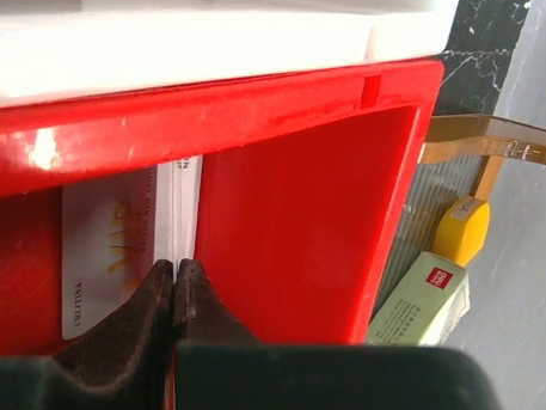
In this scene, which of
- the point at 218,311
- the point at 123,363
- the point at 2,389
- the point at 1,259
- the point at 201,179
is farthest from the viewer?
the point at 201,179

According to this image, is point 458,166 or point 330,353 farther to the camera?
point 458,166

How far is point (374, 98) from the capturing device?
11.7 centimetres

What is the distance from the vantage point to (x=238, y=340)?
8.4cm

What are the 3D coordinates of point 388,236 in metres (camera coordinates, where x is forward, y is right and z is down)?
(0.156, 0.033, 0.009)

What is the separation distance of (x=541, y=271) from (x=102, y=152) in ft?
1.472

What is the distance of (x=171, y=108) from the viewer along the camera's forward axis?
0.245 feet

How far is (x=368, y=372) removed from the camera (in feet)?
0.110

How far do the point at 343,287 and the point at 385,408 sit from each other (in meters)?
0.132

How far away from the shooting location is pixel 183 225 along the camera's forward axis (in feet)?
0.640

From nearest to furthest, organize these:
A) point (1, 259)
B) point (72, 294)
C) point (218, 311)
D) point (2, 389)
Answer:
point (2, 389) < point (218, 311) < point (1, 259) < point (72, 294)

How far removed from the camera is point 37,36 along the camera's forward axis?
0.187 ft

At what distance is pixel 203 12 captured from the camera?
76 millimetres

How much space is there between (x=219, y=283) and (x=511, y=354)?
1.184ft

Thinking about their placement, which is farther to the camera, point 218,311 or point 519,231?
point 519,231

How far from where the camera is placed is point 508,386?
1.555 ft

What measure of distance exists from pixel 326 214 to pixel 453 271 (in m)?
0.218

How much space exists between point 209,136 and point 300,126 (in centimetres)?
2.3

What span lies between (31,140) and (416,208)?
31.2 cm

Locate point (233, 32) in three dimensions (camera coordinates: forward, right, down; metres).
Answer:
(0.081, -0.006, -0.027)

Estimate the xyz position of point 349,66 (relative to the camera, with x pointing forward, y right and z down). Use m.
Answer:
(0.110, 0.015, -0.029)

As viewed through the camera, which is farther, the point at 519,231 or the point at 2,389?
the point at 519,231

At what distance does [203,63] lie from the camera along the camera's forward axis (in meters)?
0.078
